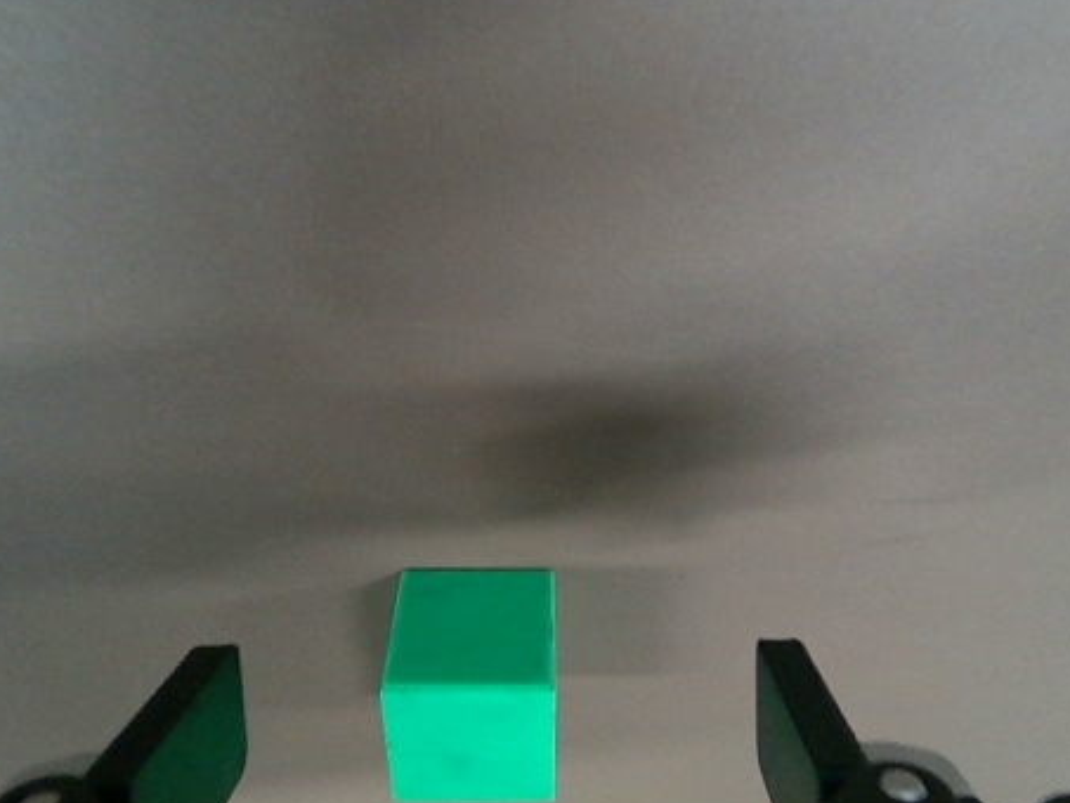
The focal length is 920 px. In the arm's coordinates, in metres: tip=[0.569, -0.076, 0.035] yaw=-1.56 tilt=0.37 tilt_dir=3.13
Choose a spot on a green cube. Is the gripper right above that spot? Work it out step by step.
Green cube: pixel (473, 686)
Spot straight below the gripper: (511, 510)
Offset right in the image ≈ -0.006 m
Offset up in the image ≈ -0.019 m
Image right, in the arm's axes = (cos(yaw), sin(yaw)) = (cos(-1.56), sin(-1.56)) = (0.011, -1.000)
Image up, in the arm's axes = (-sin(yaw), cos(yaw)) = (1.000, 0.011)
Move = offset right × image right + offset up × image up = -0.006 × (0.011, -1.000) + (-0.019) × (1.000, 0.011) = (-0.019, 0.006) m
New position = tip + move = (0.569, -0.076) + (-0.019, 0.006) = (0.550, -0.070) m
Length of the move = √((-0.019)² + 0.006²) = 0.01992 m
Lined up (within 0.02 m)? 0.01992 < 0.02, so yes
